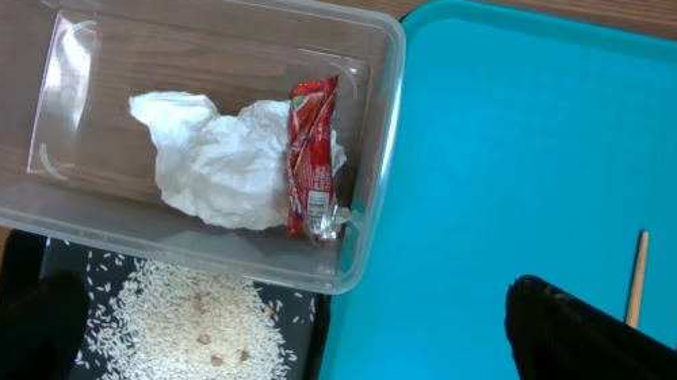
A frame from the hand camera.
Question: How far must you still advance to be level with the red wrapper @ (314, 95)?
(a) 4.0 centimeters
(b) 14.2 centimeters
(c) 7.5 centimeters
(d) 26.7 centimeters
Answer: (d) 26.7 centimeters

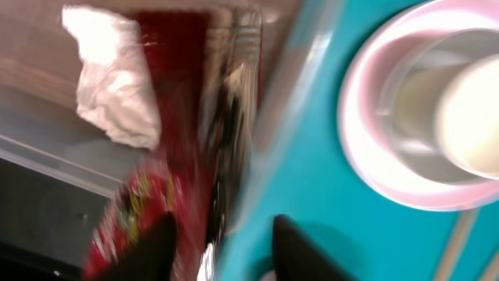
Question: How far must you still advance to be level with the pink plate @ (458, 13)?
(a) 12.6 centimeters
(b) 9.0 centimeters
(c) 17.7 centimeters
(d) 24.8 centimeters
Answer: (c) 17.7 centimeters

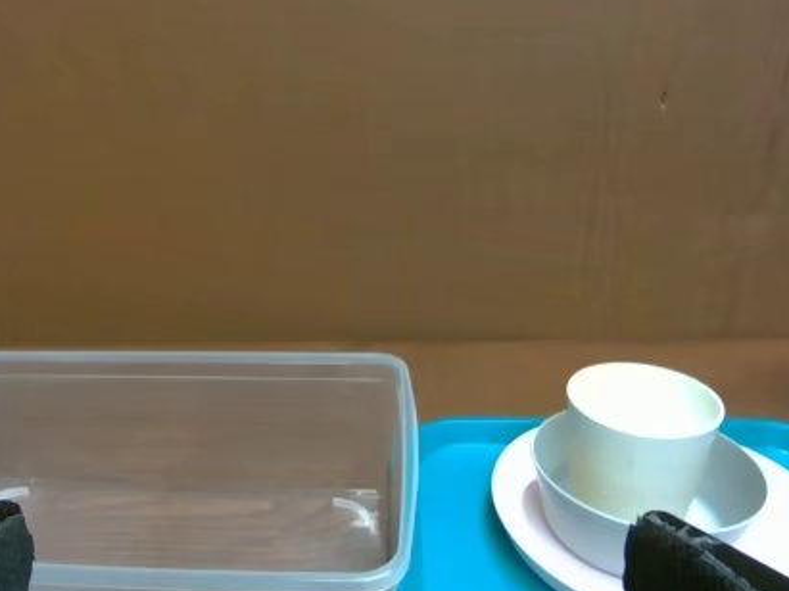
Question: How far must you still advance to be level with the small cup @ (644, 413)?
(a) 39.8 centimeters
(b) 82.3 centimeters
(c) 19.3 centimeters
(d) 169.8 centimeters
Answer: (c) 19.3 centimeters

